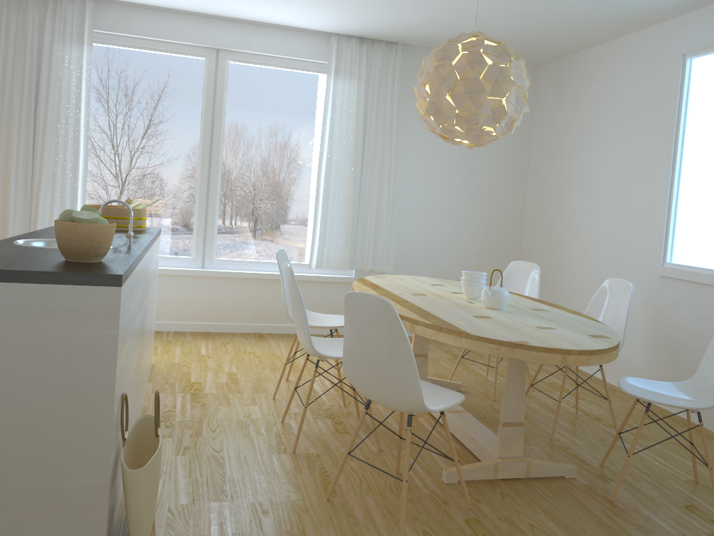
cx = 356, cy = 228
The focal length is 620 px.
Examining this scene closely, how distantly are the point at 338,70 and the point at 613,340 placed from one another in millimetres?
3660

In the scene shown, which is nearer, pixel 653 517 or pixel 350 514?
pixel 350 514

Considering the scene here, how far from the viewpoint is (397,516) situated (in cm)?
247

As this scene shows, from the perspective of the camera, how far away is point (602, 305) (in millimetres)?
3818

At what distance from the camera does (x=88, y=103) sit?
16.5 ft

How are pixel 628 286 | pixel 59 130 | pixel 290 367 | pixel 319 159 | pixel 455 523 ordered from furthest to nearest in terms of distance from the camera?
pixel 319 159 > pixel 59 130 > pixel 290 367 > pixel 628 286 > pixel 455 523

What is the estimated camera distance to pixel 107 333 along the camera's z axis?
1965 mm

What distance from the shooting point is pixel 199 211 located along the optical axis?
5.39 meters

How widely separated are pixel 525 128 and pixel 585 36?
126 cm

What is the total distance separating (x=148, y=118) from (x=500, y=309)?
3502mm

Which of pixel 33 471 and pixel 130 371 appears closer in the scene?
pixel 33 471

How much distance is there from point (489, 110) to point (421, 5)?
5.52 feet

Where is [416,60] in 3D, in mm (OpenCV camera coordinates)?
(555, -1569, 5748)

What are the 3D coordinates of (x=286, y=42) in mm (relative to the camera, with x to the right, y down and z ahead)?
(-617, -1637, 5432)

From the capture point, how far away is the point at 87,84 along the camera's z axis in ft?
16.5

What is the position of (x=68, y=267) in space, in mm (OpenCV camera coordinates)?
(-946, 127, 2024)

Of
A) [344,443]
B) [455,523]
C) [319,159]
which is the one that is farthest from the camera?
[319,159]

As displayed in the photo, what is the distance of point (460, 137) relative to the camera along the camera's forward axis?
11.0ft

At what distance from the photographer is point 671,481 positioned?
3013 mm

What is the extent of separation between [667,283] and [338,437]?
2.56m

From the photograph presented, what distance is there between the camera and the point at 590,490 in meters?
2.84

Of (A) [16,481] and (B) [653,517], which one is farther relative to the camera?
(B) [653,517]

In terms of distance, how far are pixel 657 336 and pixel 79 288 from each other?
384 centimetres
